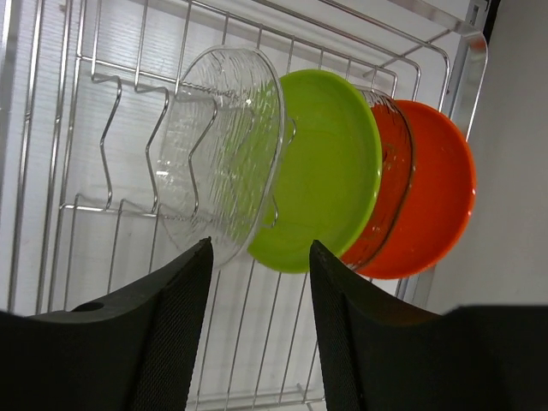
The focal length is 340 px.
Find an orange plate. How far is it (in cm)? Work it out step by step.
Position in the image: (437, 210)
Edges: (407, 276), (443, 115)
Apparent size = √((443 - 407)² + (276 - 115)²) = 165 px
Physical size ≈ 12.5 cm
Depth = focal length × physical size / apparent size = 340 × 12.5 / 165 = 25.8 cm
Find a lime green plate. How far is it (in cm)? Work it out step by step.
Position in the image: (326, 190)
Edges: (303, 271), (340, 78)
Apparent size = √((340 - 303)² + (271 - 78)²) = 197 px
Physical size ≈ 13.4 cm
Depth = focal length × physical size / apparent size = 340 × 13.4 / 197 = 23.1 cm
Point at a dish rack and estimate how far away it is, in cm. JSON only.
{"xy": [92, 68], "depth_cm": 25.7}
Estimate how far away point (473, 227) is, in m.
0.448
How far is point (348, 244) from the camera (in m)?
0.213
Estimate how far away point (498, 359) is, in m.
0.030
